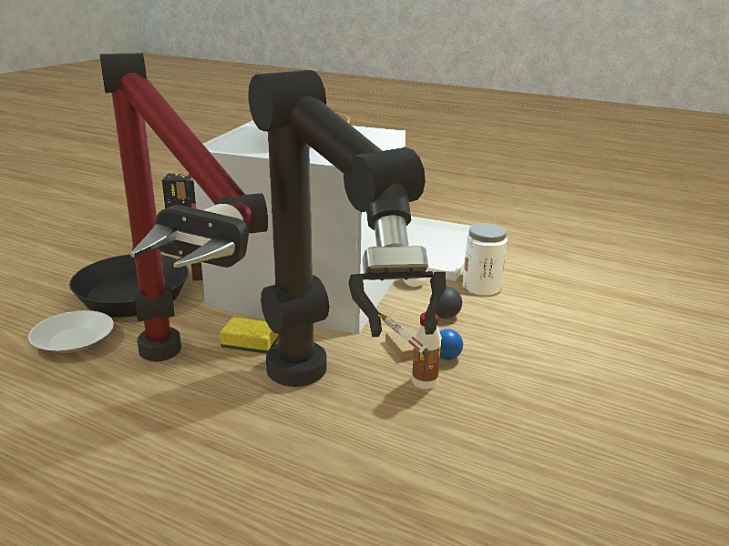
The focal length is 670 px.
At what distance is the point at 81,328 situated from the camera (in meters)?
1.303

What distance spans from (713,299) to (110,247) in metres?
1.415

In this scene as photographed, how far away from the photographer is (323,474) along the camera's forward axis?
958 mm

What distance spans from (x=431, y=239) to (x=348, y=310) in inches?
20.51

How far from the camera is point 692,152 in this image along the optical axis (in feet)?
8.552

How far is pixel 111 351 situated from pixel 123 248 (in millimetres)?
490

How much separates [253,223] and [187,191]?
0.789 m

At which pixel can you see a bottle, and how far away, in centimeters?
(428,365), 113.1 centimeters

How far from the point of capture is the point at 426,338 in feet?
3.651

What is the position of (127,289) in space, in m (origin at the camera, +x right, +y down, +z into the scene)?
(-0.515, 0.037, 1.456)

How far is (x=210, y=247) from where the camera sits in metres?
0.787

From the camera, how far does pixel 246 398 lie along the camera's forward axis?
1118 mm

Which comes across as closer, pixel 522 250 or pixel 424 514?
pixel 424 514

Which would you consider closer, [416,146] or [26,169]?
[26,169]

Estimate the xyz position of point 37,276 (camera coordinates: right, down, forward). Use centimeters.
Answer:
(-73.8, 0.7, 151.7)

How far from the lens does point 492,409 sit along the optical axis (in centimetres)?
110.4

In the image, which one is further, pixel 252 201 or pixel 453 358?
pixel 453 358

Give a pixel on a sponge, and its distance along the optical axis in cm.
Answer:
(248, 335), 123.6 cm

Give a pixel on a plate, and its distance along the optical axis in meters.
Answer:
(71, 331), 1.293 meters

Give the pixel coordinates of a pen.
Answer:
(405, 335)

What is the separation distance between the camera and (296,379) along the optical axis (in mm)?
1140
